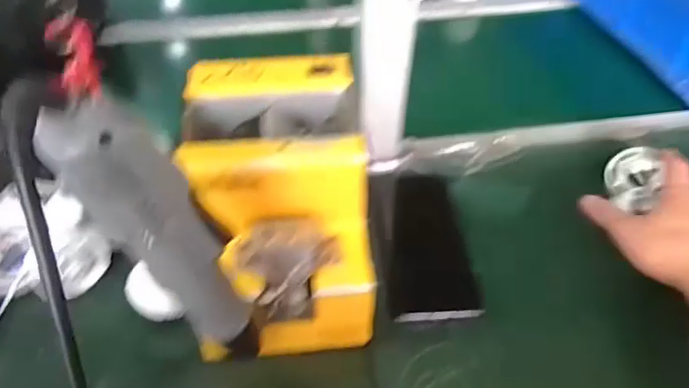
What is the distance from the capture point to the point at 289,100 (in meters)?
0.385

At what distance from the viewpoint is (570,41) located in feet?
2.418

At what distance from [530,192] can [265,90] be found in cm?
27.6

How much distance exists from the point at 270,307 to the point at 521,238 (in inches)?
9.85

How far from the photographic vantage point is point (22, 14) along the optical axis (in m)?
0.507

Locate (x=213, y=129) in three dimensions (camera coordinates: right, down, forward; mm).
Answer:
(-98, -48, 387)

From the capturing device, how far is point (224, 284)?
0.288 metres

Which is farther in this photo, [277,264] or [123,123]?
[277,264]

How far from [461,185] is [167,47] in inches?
23.65

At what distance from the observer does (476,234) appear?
0.477 metres

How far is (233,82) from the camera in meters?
0.387

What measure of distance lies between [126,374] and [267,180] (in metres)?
0.188

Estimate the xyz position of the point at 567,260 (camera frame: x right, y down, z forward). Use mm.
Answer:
(197, 59, 453)

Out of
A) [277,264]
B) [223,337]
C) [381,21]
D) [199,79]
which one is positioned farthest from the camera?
[381,21]

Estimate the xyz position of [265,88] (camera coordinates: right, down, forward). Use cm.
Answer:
(-5.9, -8.0, 38.9)

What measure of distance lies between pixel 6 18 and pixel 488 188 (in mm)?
480

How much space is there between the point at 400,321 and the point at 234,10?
756 mm

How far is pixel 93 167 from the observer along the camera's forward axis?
0.651ft

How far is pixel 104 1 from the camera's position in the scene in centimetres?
80.1

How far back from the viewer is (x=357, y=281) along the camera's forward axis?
0.357 m

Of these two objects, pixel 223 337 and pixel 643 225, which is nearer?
pixel 223 337

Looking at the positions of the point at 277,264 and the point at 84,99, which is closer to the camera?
the point at 84,99

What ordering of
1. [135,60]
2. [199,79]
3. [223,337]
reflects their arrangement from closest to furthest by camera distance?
[223,337] → [199,79] → [135,60]
